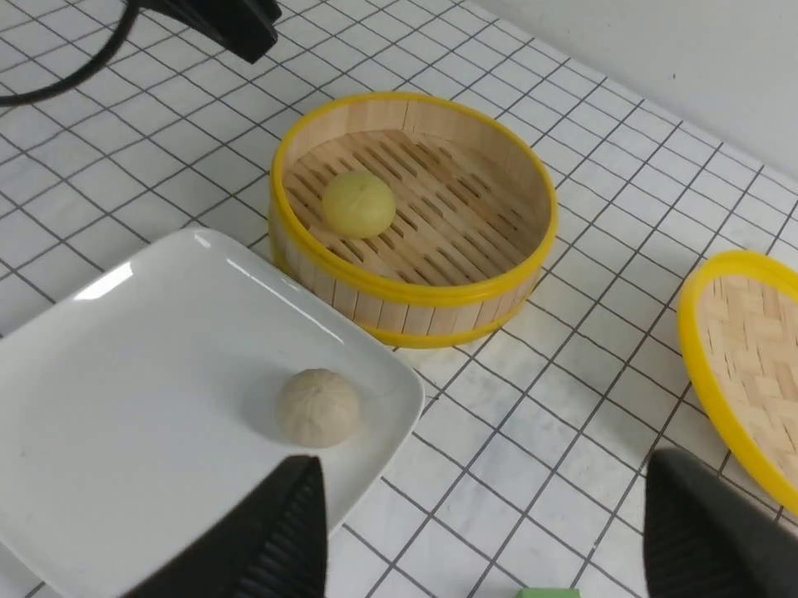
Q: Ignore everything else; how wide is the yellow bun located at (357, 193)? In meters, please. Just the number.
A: 0.055
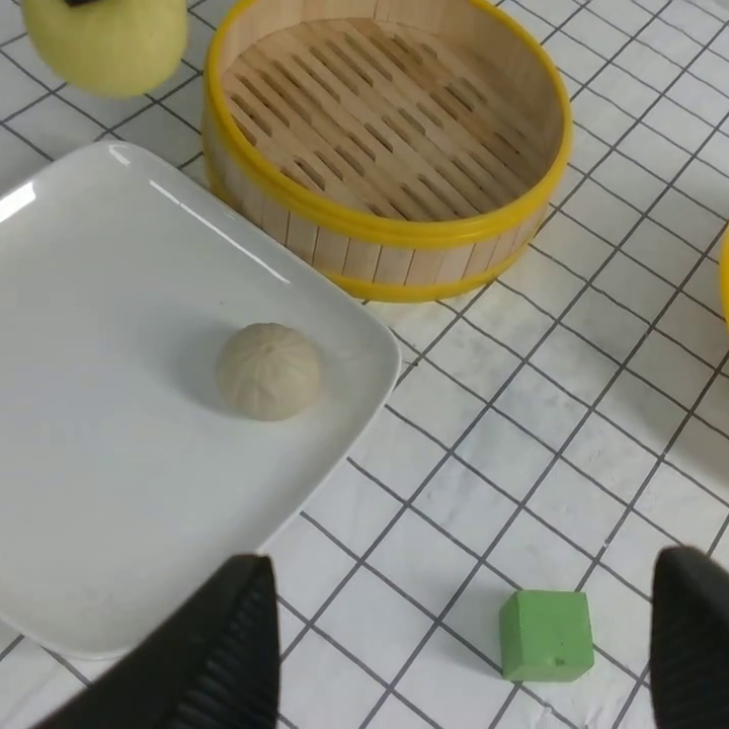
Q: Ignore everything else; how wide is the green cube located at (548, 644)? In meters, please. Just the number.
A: 0.043
